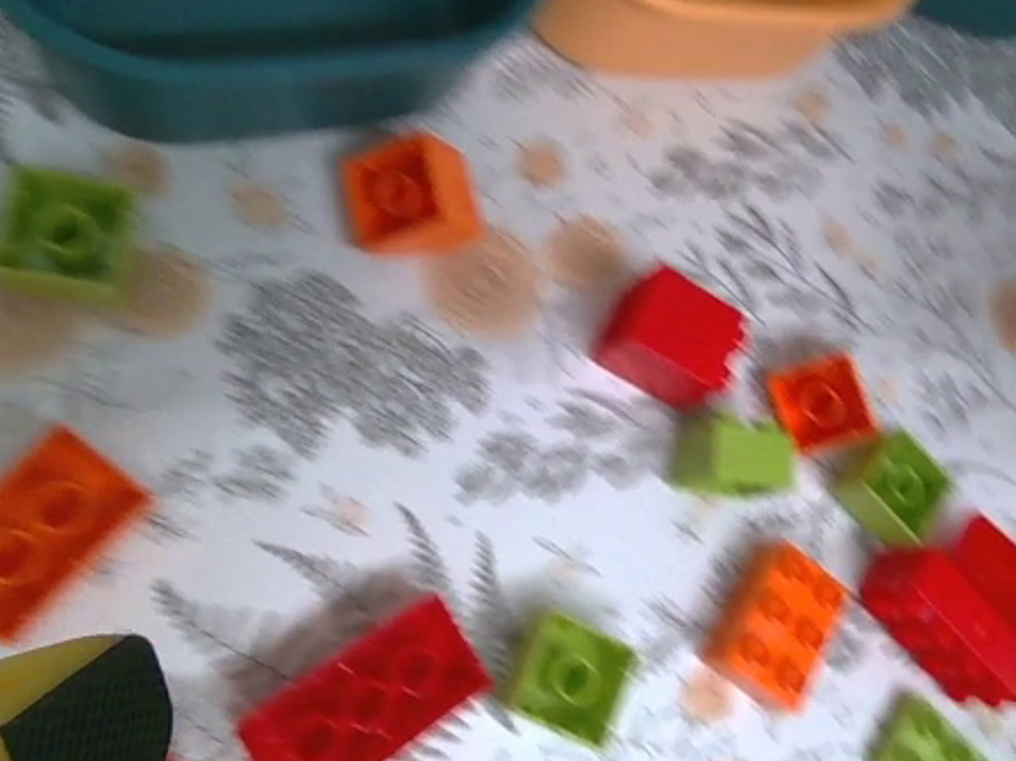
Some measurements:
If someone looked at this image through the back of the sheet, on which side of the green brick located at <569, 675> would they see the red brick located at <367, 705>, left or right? right
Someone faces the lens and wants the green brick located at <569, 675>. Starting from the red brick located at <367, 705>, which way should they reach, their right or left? left
